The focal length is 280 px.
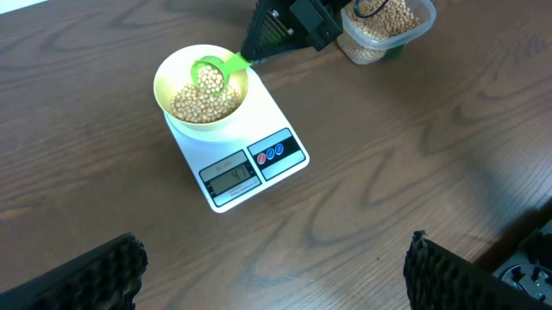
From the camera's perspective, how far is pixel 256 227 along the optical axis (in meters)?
0.367

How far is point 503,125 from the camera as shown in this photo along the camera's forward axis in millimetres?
469

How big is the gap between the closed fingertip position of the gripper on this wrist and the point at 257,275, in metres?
0.277

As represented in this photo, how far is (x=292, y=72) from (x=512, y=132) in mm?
383

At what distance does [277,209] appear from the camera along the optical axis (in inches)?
14.93

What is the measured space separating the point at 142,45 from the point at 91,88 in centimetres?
10.7

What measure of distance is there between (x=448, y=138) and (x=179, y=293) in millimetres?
451

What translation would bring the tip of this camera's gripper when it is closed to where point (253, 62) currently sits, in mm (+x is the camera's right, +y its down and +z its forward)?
(-25, -132, 200)

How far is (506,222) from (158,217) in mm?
490

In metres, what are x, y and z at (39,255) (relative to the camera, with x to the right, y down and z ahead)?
(-0.285, 0.119, 0.330)

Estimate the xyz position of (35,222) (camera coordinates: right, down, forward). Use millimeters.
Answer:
(-300, 83, 343)

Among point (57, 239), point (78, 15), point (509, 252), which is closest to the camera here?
point (57, 239)

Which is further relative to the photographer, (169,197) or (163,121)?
(163,121)

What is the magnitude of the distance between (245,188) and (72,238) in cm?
21.9

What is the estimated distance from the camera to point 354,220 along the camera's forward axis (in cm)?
38.3

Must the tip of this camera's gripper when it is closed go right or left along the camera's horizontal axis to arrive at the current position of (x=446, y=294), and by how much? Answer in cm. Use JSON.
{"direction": "right", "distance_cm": 4.8}

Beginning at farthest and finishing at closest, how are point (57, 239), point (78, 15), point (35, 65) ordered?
point (78, 15)
point (35, 65)
point (57, 239)

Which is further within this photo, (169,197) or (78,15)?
(78,15)

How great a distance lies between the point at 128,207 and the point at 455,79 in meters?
0.567

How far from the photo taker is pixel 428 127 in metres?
0.452

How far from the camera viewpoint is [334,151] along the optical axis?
0.420 metres

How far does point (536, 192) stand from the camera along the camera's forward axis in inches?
16.83

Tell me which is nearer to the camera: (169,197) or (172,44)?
(169,197)

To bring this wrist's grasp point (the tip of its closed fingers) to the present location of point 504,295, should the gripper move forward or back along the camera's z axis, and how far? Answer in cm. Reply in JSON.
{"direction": "back", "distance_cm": 3.6}

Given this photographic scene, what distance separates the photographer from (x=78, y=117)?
400 millimetres

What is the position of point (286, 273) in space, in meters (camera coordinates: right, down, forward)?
(0.011, 0.148, 0.350)

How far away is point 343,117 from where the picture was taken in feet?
1.459
